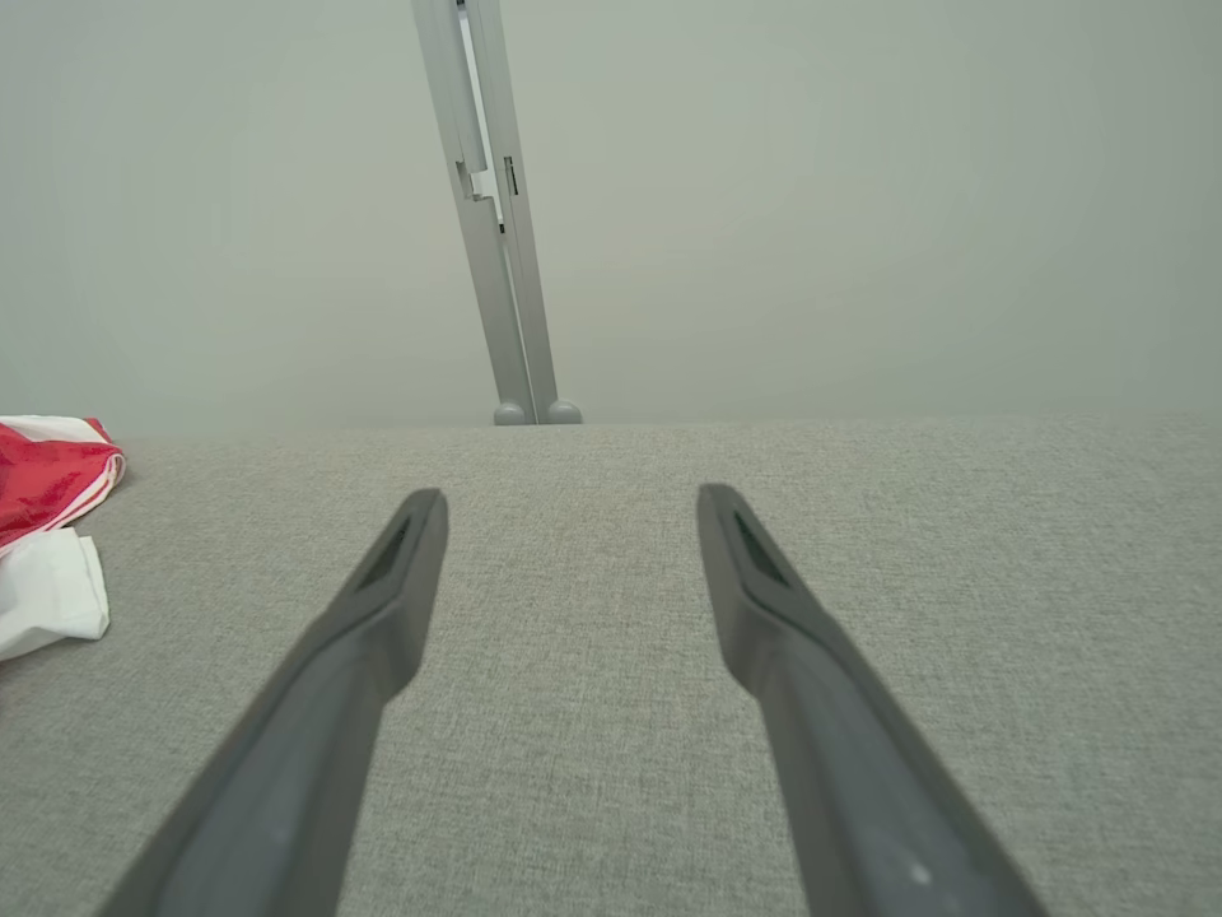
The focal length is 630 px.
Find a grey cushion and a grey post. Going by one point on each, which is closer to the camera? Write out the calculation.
Grey cushion: at (946, 536), depth ≈ 26.0 cm
Grey post: at (491, 256), depth ≈ 66.1 cm
Comparison: 26.0 < 66.1
Answer: grey cushion
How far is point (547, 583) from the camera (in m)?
0.265
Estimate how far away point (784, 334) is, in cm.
62.9
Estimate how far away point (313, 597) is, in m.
0.281
